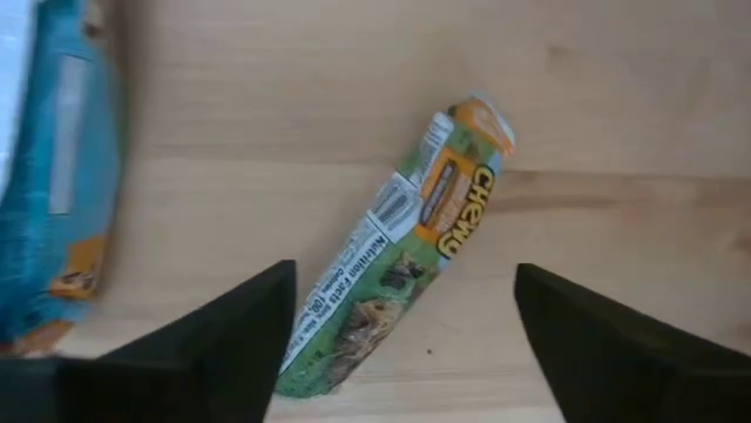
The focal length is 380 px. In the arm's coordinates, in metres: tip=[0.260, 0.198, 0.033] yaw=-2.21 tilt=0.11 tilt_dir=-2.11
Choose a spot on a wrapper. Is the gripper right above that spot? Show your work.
Wrapper: pixel (418, 223)
Spot straight below the gripper: (396, 235)
Offset right in the picture ≈ 0.007 m
Offset up in the picture ≈ 0.004 m
Picture right, in the arm's axes = (cos(yaw), sin(yaw)) = (cos(-2.21), sin(-2.21)) = (-0.597, -0.803)
Picture up, in the arm's axes = (-sin(yaw), cos(yaw)) = (0.803, -0.597)
Move = offset right × picture right + offset up × picture up = 0.007 × (-0.597, -0.803) + 0.004 × (0.803, -0.597) = (-0.001, -0.008) m
Target = tip + move = (0.260, 0.198) + (-0.001, -0.008) = (0.259, 0.190) m
Distance to move = √((-0.001)² + (-0.008)²) = 0.008 m
Lined up (within 0.02 m)? 0.008 < 0.02, so yes
